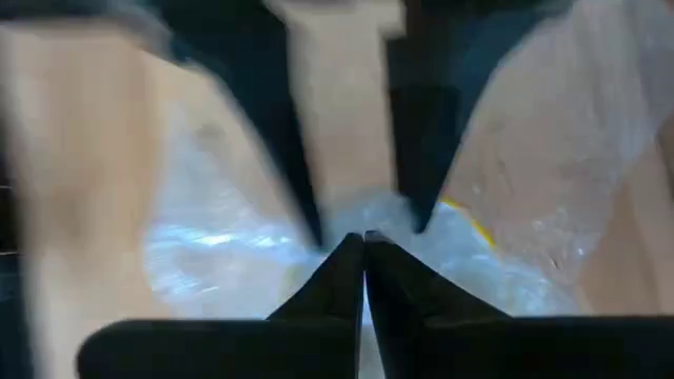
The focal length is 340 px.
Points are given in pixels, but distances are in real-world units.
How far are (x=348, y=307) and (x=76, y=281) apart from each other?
22.9 centimetres

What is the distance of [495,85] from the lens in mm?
236

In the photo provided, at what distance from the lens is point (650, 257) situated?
0.231m

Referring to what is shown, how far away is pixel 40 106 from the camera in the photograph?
221 mm

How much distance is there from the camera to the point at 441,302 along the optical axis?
0.204ft

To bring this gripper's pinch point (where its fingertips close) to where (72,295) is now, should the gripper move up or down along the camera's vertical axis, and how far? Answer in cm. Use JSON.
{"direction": "down", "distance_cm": 4.7}

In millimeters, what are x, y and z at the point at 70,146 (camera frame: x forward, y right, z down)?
(220, -174, -29)

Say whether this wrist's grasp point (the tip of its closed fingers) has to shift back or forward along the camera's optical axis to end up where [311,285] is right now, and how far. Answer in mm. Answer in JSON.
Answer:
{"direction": "back", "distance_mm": 41}

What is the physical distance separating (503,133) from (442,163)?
157mm

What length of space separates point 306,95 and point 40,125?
0.572ft

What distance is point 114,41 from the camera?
227 millimetres

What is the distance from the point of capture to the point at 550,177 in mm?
233

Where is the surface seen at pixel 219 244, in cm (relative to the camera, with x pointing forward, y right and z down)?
(21.9, -7.5, 3.5)

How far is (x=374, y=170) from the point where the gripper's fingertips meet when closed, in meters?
0.124

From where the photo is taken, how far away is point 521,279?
0.742 ft

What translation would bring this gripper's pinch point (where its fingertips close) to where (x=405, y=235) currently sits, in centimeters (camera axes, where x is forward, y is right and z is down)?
(11.6, 3.5, 1.1)

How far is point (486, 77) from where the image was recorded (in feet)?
0.308

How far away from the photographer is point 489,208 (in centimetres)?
22.9

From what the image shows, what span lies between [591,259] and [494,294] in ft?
0.236

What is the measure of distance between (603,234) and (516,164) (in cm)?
7.7

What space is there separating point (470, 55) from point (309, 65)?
16.1 centimetres

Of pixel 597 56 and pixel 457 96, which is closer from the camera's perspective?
pixel 457 96

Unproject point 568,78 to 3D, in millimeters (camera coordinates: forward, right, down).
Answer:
(239, 163, -80)

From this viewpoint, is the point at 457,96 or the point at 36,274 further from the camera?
the point at 36,274
